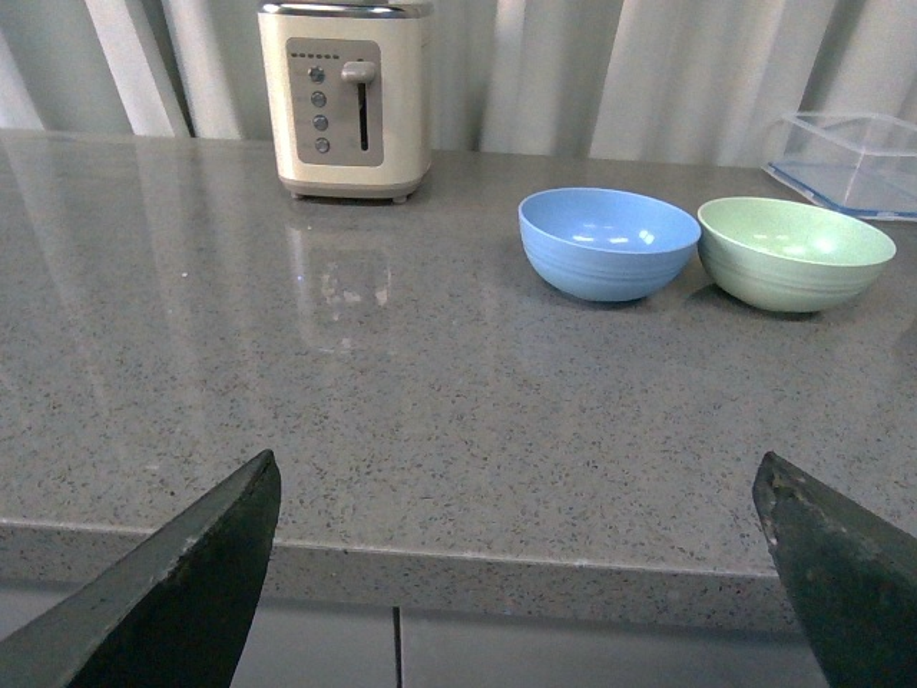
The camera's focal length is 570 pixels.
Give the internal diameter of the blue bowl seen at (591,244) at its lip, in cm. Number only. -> 12.6
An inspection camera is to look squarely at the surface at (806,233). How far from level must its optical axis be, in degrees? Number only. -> 37
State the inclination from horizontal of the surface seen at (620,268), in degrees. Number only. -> 76
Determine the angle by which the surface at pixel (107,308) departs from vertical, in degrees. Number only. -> 90
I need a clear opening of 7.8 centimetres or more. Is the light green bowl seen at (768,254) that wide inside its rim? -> yes
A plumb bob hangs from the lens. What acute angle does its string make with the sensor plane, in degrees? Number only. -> 32
